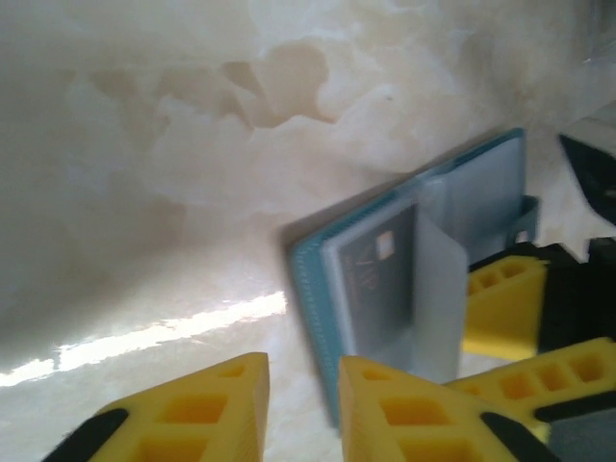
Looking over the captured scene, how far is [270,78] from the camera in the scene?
123 mm

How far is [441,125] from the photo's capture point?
0.581 feet

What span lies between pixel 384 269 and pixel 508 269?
6.9 cm

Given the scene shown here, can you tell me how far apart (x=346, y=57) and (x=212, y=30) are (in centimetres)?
5.2

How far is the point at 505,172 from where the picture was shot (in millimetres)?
208

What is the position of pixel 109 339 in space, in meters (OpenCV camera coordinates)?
(-0.057, 0.031, 0.111)

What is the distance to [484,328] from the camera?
181 mm

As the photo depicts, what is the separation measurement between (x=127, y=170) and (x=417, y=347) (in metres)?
0.150

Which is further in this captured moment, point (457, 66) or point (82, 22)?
point (457, 66)

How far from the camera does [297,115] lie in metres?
0.132

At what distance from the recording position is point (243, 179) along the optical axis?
0.412ft

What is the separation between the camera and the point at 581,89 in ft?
0.831

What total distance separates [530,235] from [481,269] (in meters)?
0.065

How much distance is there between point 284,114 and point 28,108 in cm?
7.2

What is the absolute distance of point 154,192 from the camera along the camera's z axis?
0.361 ft

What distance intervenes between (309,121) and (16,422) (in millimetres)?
126

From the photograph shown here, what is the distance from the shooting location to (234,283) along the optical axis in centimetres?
13.2

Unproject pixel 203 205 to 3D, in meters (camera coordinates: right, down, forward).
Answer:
(-0.031, -0.009, 0.119)

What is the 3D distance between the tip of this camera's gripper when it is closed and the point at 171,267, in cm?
5.3

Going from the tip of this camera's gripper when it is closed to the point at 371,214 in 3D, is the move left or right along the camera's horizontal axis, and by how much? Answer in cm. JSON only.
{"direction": "right", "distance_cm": 2.7}

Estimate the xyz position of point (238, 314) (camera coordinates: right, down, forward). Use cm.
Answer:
(-2.3, 2.9, 13.5)

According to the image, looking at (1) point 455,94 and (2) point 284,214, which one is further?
(1) point 455,94

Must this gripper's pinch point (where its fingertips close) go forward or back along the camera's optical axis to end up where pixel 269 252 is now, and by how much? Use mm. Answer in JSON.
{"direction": "forward", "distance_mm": 44}

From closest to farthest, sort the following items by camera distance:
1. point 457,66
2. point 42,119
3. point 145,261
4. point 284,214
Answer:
point 42,119 < point 145,261 < point 284,214 < point 457,66

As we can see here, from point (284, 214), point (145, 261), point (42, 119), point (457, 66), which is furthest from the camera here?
point (457, 66)

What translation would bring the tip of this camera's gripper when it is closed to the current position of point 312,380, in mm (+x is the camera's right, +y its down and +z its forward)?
(4, 29, 70)

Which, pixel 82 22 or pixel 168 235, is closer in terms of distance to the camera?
pixel 82 22
